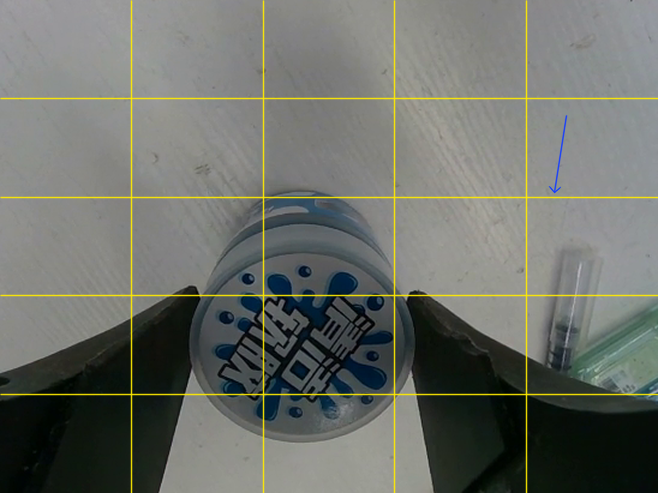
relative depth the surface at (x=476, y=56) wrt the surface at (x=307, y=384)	4 centimetres.
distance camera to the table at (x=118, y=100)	18 centimetres.
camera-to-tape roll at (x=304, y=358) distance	13 centimetres.
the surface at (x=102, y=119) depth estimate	18 centimetres.
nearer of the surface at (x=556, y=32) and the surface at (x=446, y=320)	The surface at (x=446, y=320).
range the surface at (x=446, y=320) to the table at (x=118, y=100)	15 centimetres.
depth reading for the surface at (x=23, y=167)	19 centimetres.
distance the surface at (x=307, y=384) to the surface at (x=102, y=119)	13 centimetres.
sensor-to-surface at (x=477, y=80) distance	18 centimetres.
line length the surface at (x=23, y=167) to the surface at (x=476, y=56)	19 centimetres.
